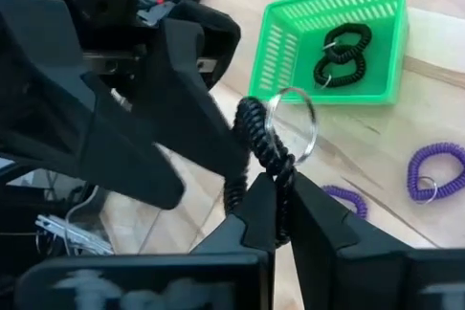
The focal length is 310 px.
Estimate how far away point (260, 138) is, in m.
0.109
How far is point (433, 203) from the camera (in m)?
0.254
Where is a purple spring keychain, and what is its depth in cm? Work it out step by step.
Position in the image: (423, 195)
Opposite edges: (431, 144), (448, 195)
Span in pixels = √((448 - 431)² + (195 - 144)²) = 54 px
Real span ≈ 4.3 cm
Distance = focal length · real span / span in pixels = 310 · 4.3 / 54 = 24.7 cm
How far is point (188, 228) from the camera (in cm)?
44.8
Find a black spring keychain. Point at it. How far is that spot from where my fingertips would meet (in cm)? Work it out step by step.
Where the fingertips would meet: at (286, 189), depth ≈ 10.9 cm
Black spring keychain: at (340, 53), depth ≈ 32.3 cm
Ahead = object depth - fingertip depth = 32.3 - 10.9 = 21.4 cm
Right of the fingertips ≈ 7.6 cm
Down from the fingertips ≈ -10.5 cm
Total distance = √(ahead² + right² + down²) = √(21.4² + 7.6² + (-10.5)²) = 25.0 cm
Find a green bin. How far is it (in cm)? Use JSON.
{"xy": [365, 0], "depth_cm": 29.3}
